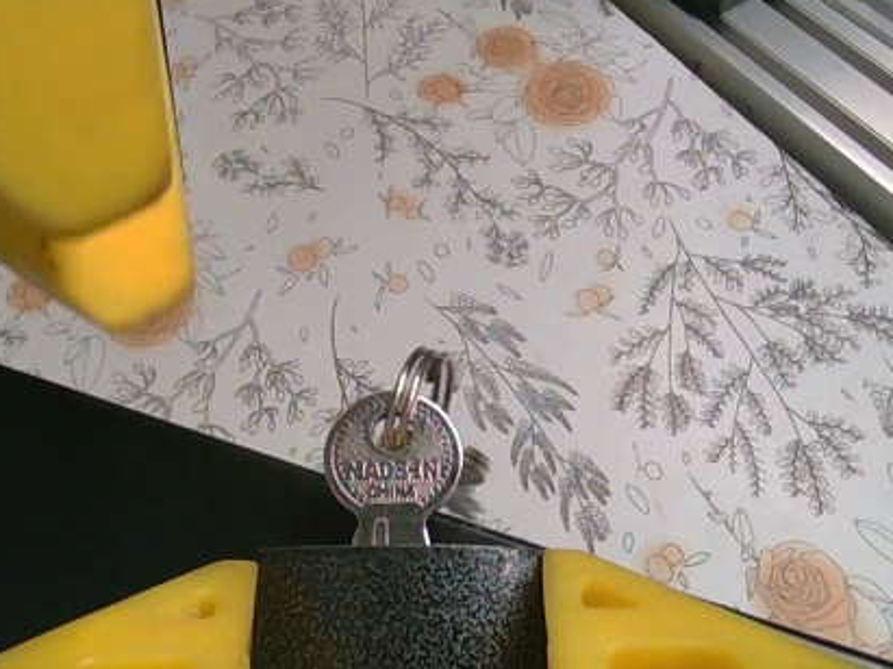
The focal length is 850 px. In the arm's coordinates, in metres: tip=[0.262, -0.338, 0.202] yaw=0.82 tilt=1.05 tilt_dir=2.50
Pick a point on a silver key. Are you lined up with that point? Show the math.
Silver key: at (394, 489)
Where the gripper would land, going straight down: (395, 599)
Offset right in the image ~ 0.000 m
Offset up in the image ~ 0.011 m
Image right, in the arm's axes = (cos(yaw), sin(yaw)) = (cos(0.82), sin(0.82)) = (0.682, 0.731)
Image up, in the arm's axes = (-sin(yaw), cos(yaw)) = (-0.731, 0.682)
Move = offset right * image right + offset up * image up = 0.000 * (0.682, 0.731) + 0.011 * (-0.731, 0.682) = (-0.008, 0.008) m
Goal = tip + move = (0.262, -0.338) + (-0.008, 0.008) = (0.254, -0.330) m
Length of the move = sqrt((-0.008)**2 + 0.008**2) = 0.011 m
Lined up (within 0.02 m)? 0.011 < 0.02, so yes
